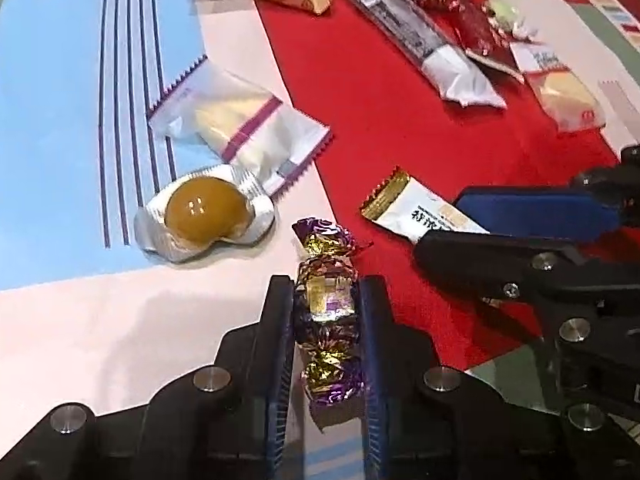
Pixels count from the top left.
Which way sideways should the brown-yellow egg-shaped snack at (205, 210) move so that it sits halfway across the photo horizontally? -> Right.
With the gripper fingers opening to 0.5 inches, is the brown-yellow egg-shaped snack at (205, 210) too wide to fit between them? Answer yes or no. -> Yes.
